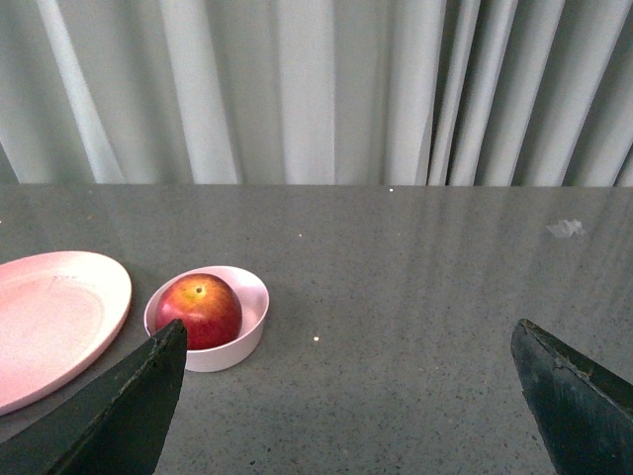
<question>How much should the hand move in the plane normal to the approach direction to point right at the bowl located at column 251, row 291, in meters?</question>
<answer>Left by 0.078 m, then down by 0.186 m.</answer>
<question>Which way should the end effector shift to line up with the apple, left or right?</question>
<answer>Left.</answer>
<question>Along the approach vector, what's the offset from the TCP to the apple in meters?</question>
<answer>Around 0.206 m.</answer>
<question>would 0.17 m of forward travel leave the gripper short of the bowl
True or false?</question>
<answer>True.</answer>
